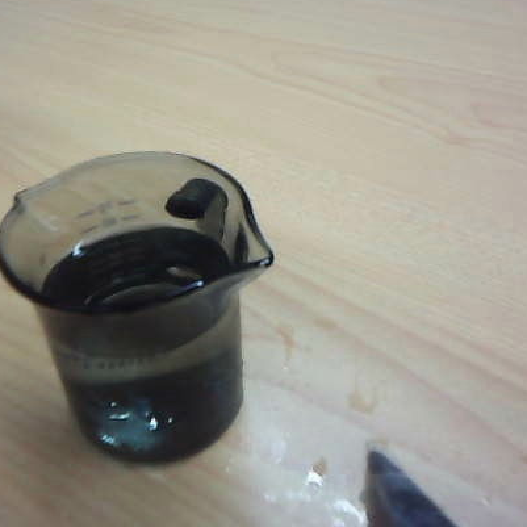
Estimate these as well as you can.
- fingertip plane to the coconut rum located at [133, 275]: 7.0 cm
